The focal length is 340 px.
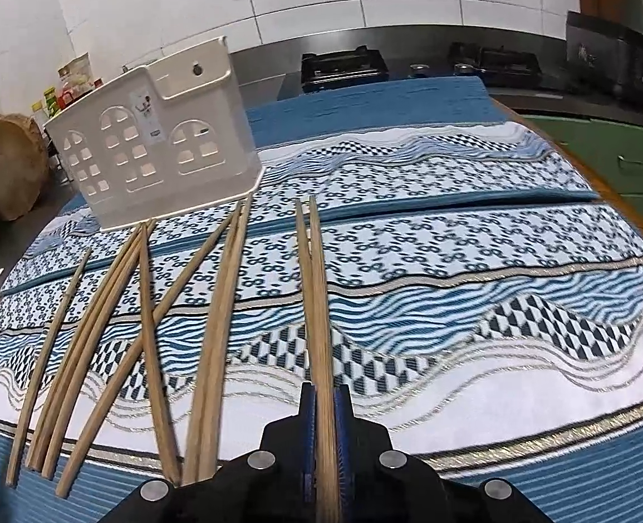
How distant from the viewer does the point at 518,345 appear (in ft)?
0.47

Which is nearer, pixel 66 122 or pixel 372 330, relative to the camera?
pixel 372 330

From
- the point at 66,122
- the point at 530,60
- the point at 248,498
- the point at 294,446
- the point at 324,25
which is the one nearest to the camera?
the point at 248,498

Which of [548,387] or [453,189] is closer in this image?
[548,387]

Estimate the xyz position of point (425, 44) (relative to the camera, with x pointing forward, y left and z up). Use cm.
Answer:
(91.0, -32.6, 71.2)

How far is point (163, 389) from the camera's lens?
0.531 feet

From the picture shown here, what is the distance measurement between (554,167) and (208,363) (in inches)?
12.45

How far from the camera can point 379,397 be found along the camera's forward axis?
0.14 m

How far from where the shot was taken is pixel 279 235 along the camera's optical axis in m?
0.24

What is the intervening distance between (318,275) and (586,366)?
0.507ft

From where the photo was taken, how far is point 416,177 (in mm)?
267

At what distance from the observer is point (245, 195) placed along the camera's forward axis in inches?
11.51

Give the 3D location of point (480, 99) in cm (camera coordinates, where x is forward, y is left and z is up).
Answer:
(40.7, -21.9, 23.5)

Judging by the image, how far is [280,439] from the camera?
82 mm

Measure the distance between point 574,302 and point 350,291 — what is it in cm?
13.1

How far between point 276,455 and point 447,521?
0.146 feet

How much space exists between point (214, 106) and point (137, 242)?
134 mm

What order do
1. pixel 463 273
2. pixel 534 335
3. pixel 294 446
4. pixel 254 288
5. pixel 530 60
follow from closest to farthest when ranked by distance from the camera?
1. pixel 294 446
2. pixel 534 335
3. pixel 463 273
4. pixel 254 288
5. pixel 530 60

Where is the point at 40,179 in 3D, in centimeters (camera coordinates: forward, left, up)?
(59.9, 66.2, 22.6)

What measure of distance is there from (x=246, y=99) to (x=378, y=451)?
0.86 meters

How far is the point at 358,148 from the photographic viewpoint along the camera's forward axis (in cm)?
32.6

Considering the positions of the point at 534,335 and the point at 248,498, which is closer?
the point at 248,498

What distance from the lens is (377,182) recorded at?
269 millimetres
